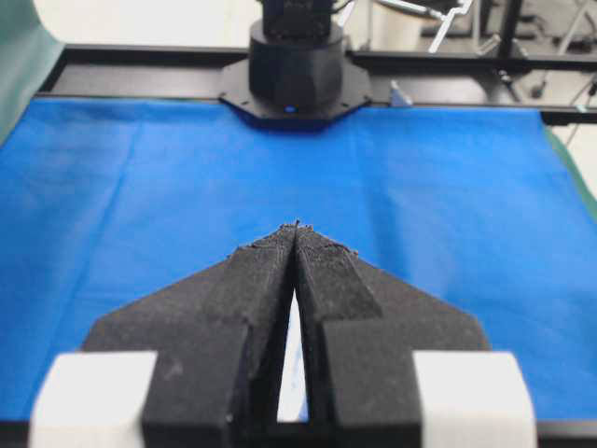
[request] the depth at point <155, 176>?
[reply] Roughly 26.6 inches
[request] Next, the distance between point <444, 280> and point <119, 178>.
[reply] Roughly 14.7 inches
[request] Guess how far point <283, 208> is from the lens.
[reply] Roughly 24.8 inches
